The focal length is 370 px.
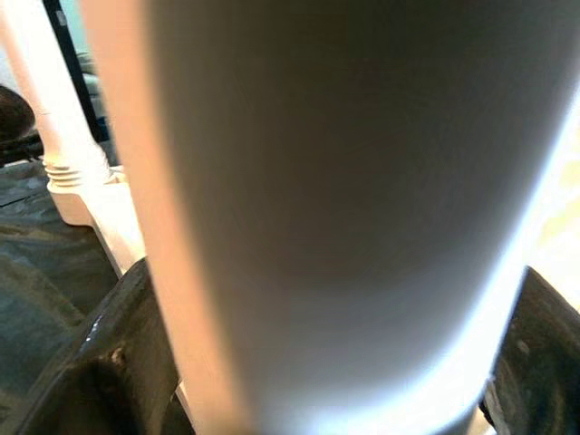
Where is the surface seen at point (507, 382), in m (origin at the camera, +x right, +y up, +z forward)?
(0.040, -0.031, 0.066)

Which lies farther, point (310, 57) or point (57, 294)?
point (57, 294)

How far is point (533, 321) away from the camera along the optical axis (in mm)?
62

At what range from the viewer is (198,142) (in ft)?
0.158

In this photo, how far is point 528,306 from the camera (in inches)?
2.47

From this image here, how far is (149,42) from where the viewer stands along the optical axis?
0.045 meters

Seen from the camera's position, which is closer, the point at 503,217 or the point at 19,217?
the point at 503,217

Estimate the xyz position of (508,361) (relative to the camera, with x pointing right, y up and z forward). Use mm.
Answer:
(40, -27, 66)

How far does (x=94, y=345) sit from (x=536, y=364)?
0.240 ft

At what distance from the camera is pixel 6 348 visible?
21.1 centimetres

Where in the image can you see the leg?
[344,200]

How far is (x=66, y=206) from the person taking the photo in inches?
12.97

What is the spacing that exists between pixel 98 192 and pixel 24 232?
6.8cm

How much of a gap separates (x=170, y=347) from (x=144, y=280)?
0.047 ft

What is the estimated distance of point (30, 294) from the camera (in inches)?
9.88

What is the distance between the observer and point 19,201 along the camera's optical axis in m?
0.370

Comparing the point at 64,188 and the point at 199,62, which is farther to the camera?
the point at 64,188

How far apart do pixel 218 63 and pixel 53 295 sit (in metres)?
0.269
